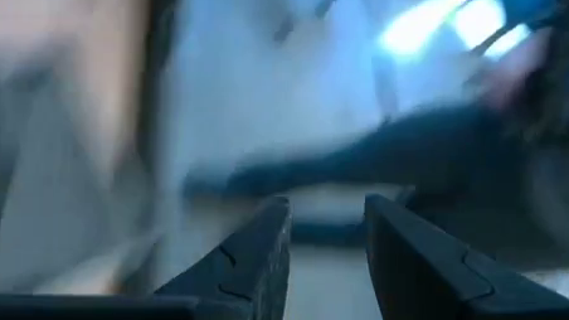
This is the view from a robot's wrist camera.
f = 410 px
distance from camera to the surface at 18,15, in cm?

Roughly 20.9 centimeters from the viewpoint.

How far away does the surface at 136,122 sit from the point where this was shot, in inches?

It's 9.6 inches away.

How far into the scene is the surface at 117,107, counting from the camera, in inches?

Somewhere near 9.4 inches.

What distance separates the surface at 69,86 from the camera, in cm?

I'd estimate 22.1 centimeters.

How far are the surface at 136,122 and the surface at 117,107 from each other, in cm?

Close to 1.4 centimeters.

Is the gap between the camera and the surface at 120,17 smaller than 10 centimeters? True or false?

False.

